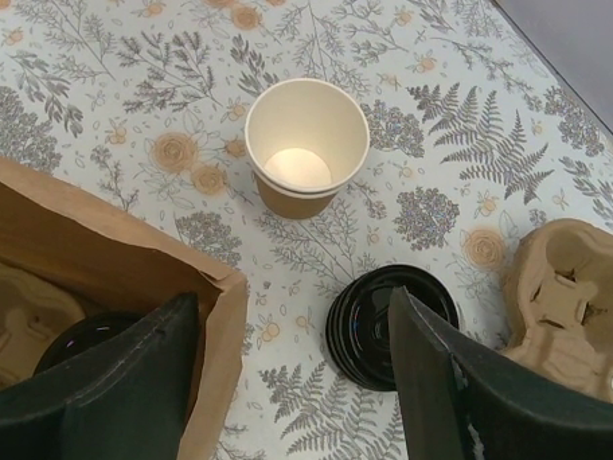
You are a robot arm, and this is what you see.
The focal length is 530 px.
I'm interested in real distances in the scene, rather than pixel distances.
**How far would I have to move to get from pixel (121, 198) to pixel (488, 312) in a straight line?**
Just about 32.9 cm.

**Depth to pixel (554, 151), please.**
51.0 cm.

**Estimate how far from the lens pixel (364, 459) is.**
40.3 cm, roughly.

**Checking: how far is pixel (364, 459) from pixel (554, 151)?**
The distance is about 33.5 cm.

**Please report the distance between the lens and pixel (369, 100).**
The camera is 50.6 cm from pixel (369, 100).

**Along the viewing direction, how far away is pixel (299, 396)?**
Somewhere near 41.3 cm.

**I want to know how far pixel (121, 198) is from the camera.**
Somewhere near 45.0 cm.

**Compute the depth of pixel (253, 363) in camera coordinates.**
Pixel (253, 363) sits about 41.7 cm away.

